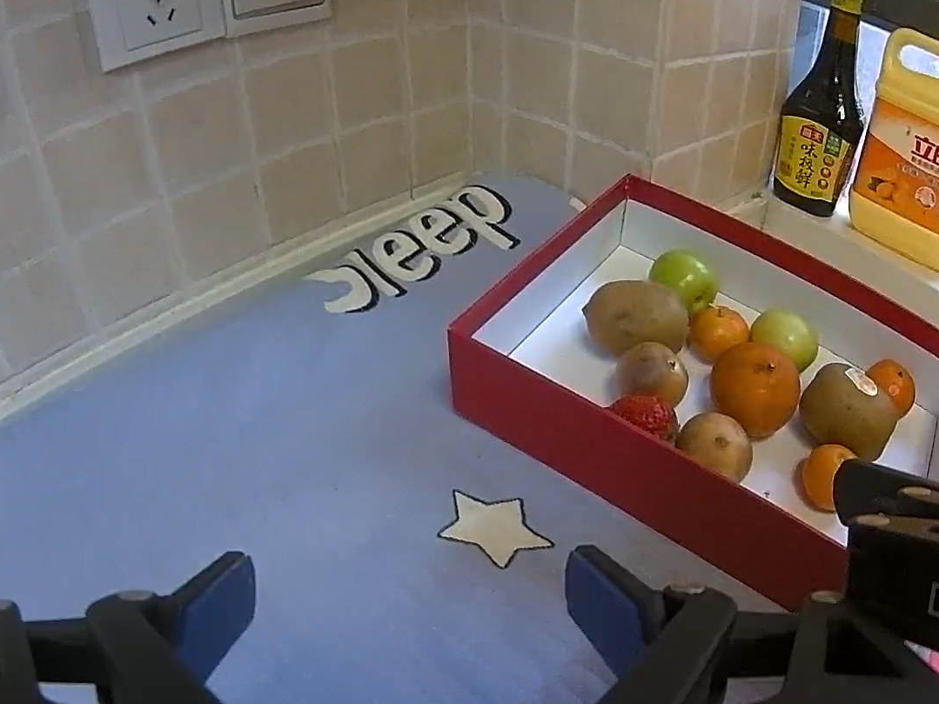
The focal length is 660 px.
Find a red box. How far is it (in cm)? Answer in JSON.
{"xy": [591, 465], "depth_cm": 33.0}
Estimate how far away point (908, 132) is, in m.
0.436
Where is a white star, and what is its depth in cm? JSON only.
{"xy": [495, 526], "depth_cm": 33.2}
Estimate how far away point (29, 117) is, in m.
0.315
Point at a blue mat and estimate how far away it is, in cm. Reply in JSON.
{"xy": [199, 457], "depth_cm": 37.4}
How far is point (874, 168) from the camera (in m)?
0.485
